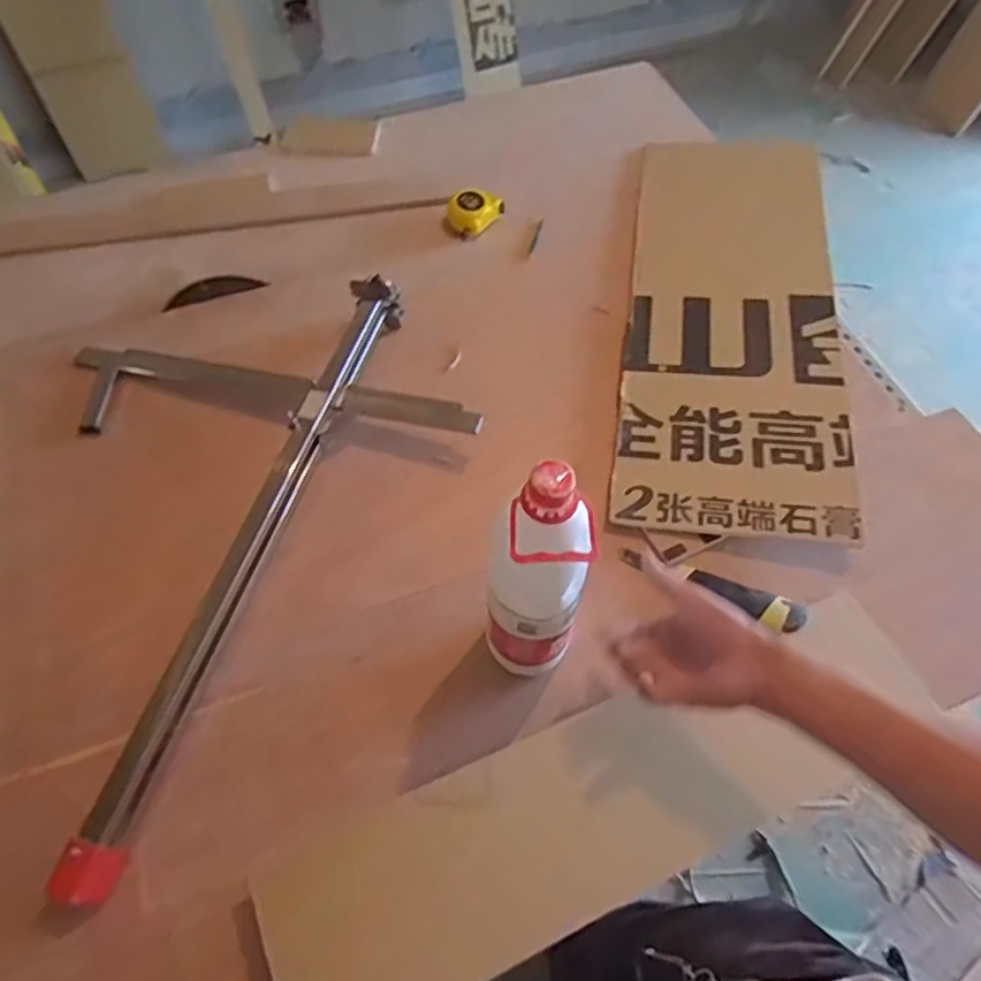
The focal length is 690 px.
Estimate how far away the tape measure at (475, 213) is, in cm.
108.1
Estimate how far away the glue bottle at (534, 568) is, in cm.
60.5
